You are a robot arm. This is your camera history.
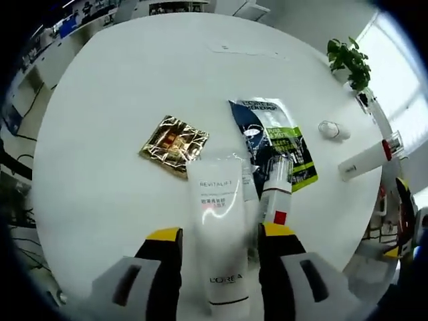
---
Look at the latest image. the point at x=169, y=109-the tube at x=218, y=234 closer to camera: the tube at x=218, y=234
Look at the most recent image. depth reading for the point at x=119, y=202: 12.5 centimeters
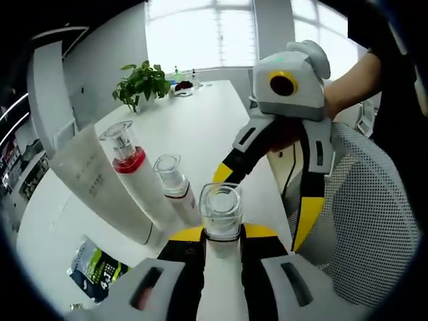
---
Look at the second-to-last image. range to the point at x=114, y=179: 13.2 centimeters
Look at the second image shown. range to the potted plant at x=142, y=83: 63.5 centimeters
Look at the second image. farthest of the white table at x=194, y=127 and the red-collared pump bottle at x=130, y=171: the white table
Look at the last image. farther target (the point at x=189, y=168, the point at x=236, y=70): the point at x=236, y=70
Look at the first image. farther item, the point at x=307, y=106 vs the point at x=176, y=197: the point at x=307, y=106
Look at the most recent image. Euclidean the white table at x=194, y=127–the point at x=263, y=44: 215.5 centimeters
